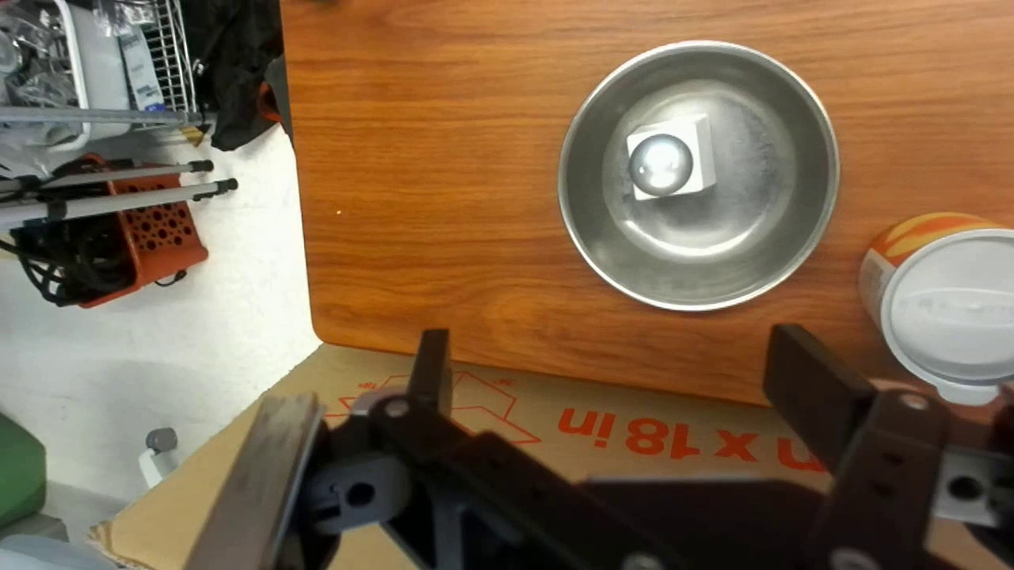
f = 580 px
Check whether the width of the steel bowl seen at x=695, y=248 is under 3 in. no
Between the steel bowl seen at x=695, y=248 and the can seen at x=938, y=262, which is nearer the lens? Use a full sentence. Between the steel bowl seen at x=695, y=248 and the can seen at x=938, y=262, the nearer to the camera turns out to be the can.
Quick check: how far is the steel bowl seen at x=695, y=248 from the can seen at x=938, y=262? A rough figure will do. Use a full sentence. The actual distance between the steel bowl seen at x=695, y=248 and the can seen at x=938, y=262 is close to 4 in.
